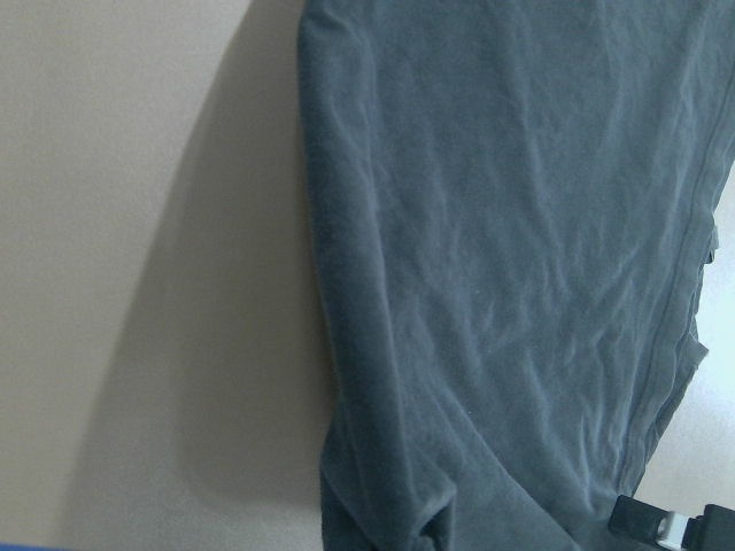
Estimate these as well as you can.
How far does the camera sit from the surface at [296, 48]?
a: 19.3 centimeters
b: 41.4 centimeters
a: 19.3 centimeters
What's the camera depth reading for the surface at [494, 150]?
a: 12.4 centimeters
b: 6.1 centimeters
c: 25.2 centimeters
c: 25.2 centimeters
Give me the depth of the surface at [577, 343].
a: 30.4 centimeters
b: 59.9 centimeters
a: 30.4 centimeters
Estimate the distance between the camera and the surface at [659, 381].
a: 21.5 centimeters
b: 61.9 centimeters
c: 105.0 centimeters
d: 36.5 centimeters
d: 36.5 centimeters
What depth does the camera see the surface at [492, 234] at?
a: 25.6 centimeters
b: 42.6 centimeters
a: 25.6 centimeters
